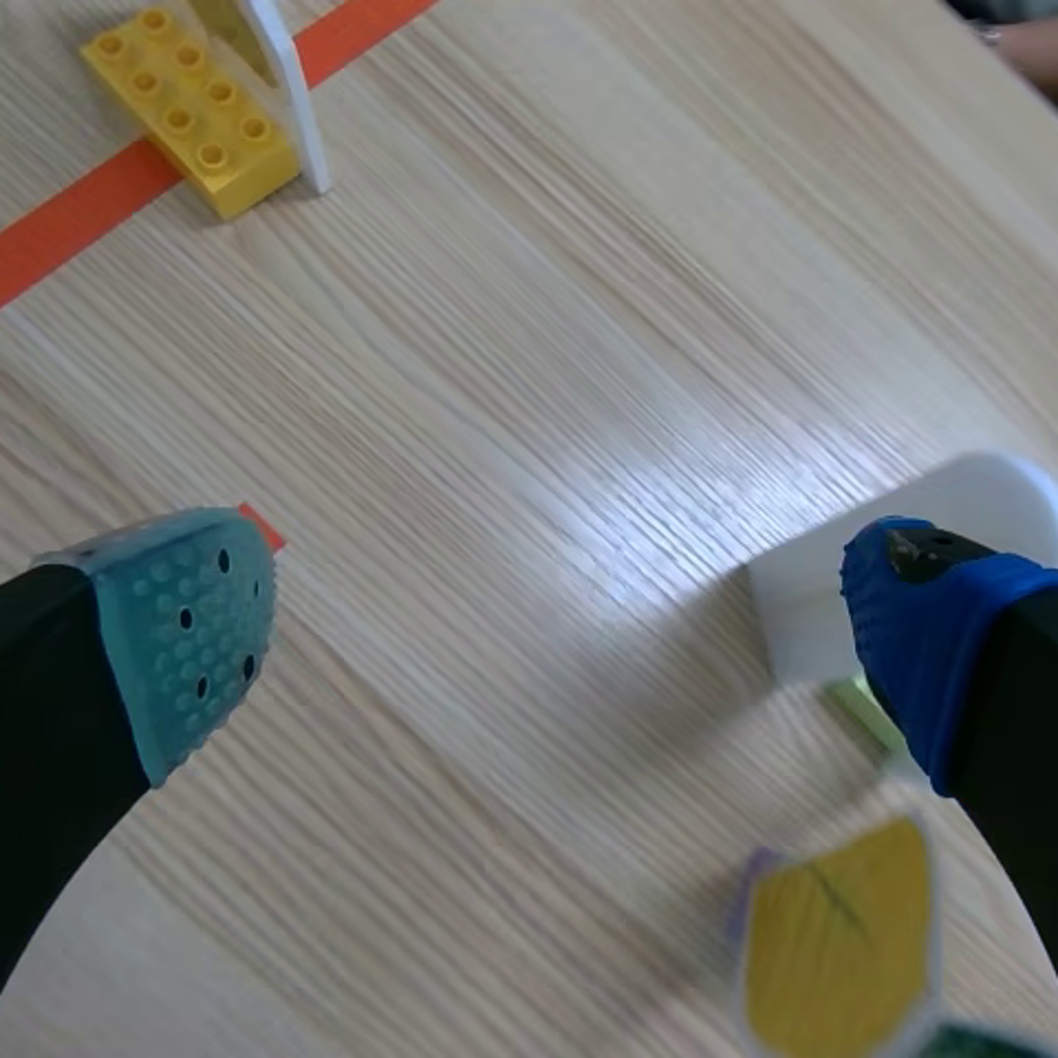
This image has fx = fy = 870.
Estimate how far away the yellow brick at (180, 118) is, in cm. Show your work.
Physical span ≈ 3.2 cm
Endpoints: (154, 142), (228, 76)
Apparent span = √((228 - 154)² + (142 - 76)²) = 99 px
Distance = focal length × physical span / apparent span = 870 × 3.2 / 99 = 28.1 cm
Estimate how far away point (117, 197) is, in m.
0.287
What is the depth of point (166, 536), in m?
0.101
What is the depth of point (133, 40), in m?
0.277
